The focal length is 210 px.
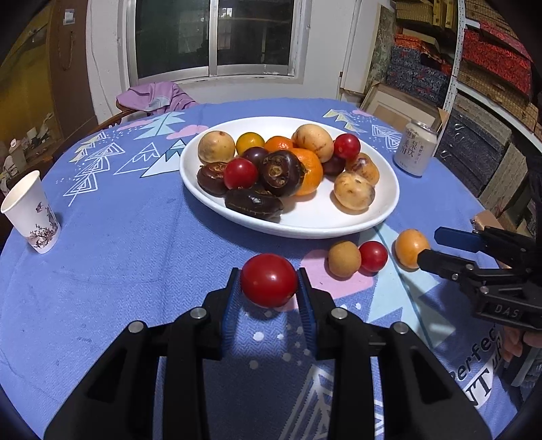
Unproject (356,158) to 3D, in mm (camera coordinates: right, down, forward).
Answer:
(99, -72, 209)

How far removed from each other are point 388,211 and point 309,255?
0.082 meters

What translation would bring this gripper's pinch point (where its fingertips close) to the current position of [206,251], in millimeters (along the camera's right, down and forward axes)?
(-51, -11, 38)

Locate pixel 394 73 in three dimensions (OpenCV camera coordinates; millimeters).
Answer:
(931, -1109, 1022)

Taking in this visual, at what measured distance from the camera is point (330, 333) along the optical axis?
7.0 cm

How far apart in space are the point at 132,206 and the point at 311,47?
1.427 m

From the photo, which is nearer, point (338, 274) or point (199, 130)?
point (338, 274)

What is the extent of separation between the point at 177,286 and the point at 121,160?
0.265m

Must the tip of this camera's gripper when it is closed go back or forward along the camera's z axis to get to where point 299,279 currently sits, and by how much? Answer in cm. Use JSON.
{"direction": "back", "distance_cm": 2.0}

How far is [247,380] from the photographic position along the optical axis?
0.338ft

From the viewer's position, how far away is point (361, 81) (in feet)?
3.814

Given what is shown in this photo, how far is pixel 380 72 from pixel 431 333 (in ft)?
5.698

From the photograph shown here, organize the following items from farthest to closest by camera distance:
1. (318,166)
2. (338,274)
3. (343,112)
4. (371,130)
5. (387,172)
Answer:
(343,112) → (371,130) → (387,172) → (318,166) → (338,274)

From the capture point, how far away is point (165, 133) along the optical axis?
33.6 cm

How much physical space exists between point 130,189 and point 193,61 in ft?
4.213

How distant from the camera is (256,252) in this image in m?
0.172

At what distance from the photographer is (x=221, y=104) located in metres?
0.444

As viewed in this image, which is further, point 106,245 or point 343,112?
point 343,112

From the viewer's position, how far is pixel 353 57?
101.0cm

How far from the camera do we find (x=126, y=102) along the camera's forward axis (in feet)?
2.353

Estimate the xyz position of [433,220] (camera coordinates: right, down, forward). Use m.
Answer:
(0.225, -0.004, 0.218)

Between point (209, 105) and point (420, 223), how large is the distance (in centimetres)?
49.5

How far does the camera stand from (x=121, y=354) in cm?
5.0

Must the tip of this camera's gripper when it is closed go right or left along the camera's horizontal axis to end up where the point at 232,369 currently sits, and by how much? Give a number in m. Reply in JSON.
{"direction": "left", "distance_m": 0.022}

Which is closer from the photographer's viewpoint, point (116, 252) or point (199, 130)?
point (116, 252)

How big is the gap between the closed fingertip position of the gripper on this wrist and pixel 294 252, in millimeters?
52

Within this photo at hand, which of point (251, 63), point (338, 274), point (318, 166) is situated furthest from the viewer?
point (251, 63)
